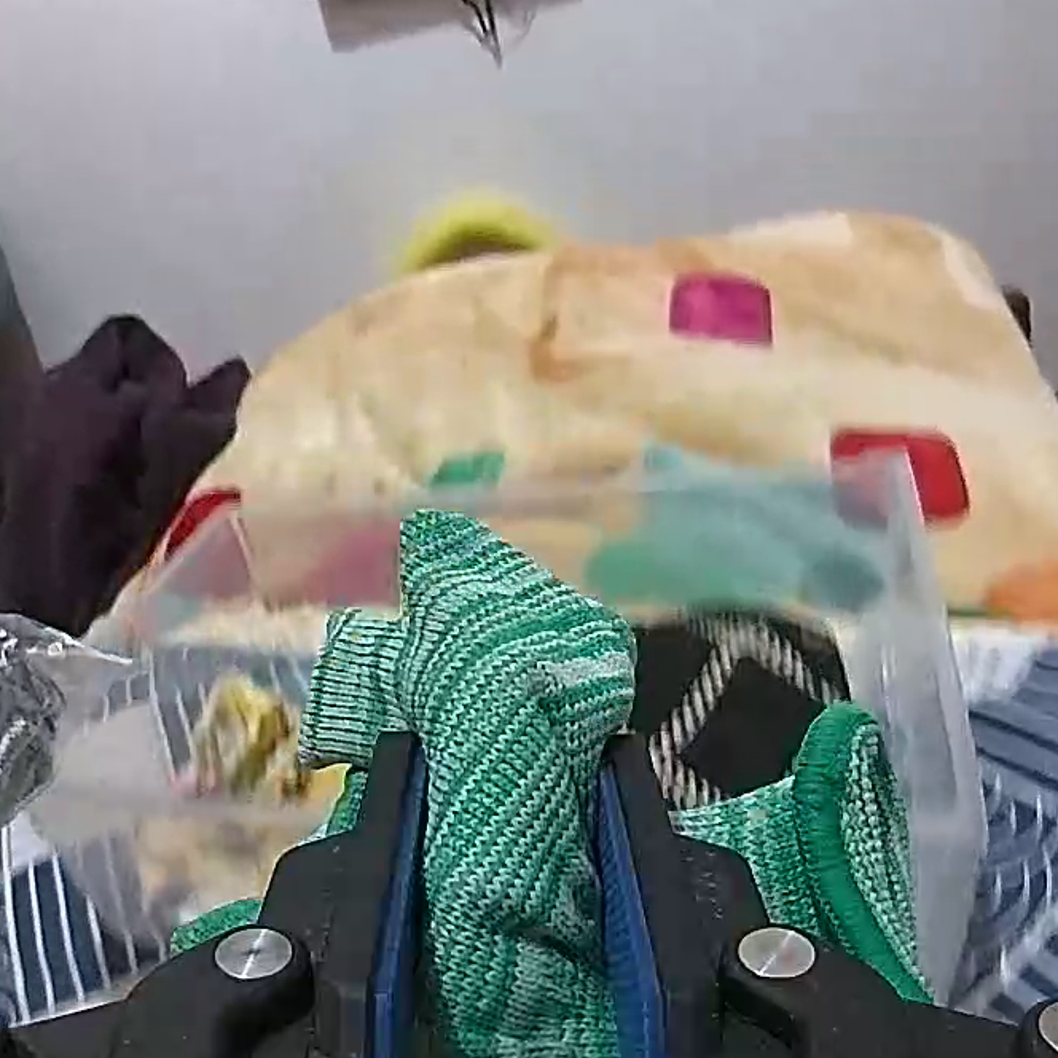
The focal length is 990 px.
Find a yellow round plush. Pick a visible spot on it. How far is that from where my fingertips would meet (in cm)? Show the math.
Where the fingertips would meet: at (506, 803), depth: about 12.9 cm
Yellow round plush: at (478, 223), depth: about 156.7 cm
Forward = object depth - fingertip depth = 156.7 - 12.9 = 143.8 cm
Right of the fingertips: about -3.3 cm
Down from the fingertips: about -54.2 cm
Straight-line distance = sqrt(forward^2 + right^2 + down^2) = sqrt(143.8^2 + (-3.3)^2 + (-54.2)^2) = 153.7 cm
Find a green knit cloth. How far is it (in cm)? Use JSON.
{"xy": [505, 670], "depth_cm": 11.2}
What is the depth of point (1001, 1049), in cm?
6.5
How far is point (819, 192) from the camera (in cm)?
148.1
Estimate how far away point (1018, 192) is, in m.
1.416
